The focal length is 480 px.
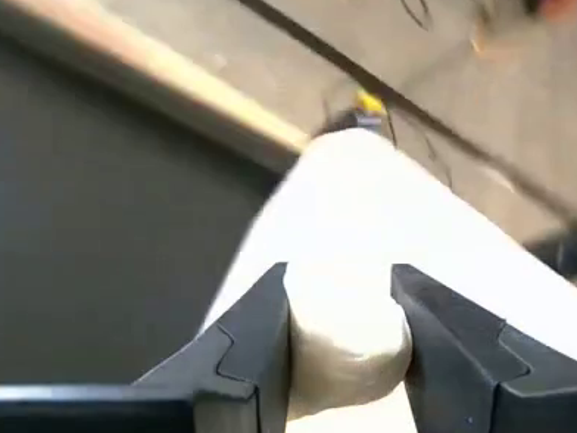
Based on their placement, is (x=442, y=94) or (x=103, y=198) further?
(x=442, y=94)

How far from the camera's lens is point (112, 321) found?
0.770 ft

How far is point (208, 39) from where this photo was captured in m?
1.359

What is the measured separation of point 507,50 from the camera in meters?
2.152

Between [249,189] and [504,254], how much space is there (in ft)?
0.489

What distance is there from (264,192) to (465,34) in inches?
81.10

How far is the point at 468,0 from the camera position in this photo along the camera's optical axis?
214.6 centimetres

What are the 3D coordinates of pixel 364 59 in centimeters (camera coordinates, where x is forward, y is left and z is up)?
(166.9, -26.8, 55.2)

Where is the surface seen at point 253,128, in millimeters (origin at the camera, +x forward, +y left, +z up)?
(296, 21, 54)

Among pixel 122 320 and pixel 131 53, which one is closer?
pixel 122 320

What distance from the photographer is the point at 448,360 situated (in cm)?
7.3

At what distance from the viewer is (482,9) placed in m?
2.174

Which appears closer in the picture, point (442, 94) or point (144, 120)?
point (144, 120)

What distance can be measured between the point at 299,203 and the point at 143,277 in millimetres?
96

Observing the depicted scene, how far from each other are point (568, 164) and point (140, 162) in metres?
2.229

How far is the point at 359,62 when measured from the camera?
5.419 feet

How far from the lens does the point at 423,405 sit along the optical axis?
0.275 ft
